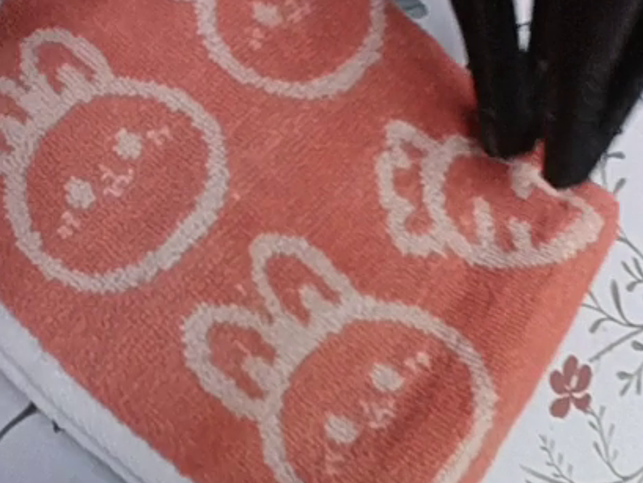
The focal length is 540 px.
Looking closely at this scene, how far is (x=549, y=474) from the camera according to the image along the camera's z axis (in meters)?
0.131

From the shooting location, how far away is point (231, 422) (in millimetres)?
101

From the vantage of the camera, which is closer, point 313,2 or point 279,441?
point 279,441

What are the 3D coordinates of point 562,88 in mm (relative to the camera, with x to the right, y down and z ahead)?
(47, -31, 96)

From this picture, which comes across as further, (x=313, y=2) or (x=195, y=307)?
(x=313, y=2)

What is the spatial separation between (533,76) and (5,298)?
129mm

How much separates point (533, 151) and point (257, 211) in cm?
7.8

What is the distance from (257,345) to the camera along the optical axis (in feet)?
0.351

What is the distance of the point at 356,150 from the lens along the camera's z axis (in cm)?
12.6

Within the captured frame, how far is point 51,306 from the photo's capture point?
9.8 cm

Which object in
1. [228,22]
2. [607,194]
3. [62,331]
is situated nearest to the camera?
[62,331]

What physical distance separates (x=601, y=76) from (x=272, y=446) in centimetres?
9.8

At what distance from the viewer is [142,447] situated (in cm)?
9.7

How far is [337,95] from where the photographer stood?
0.422 ft

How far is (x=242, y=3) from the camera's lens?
128mm

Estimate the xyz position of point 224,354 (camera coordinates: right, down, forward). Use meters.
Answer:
(-0.020, 0.023, 0.105)

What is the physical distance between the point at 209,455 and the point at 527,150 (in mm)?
103

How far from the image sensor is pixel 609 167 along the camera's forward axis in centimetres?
16.6

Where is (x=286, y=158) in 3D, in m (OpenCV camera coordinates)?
(-0.008, -0.019, 0.120)

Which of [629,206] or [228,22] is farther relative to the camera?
[629,206]

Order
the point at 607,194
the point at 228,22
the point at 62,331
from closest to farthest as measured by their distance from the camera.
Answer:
1. the point at 62,331
2. the point at 228,22
3. the point at 607,194

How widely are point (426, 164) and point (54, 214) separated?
0.087 metres

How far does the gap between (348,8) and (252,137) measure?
49mm
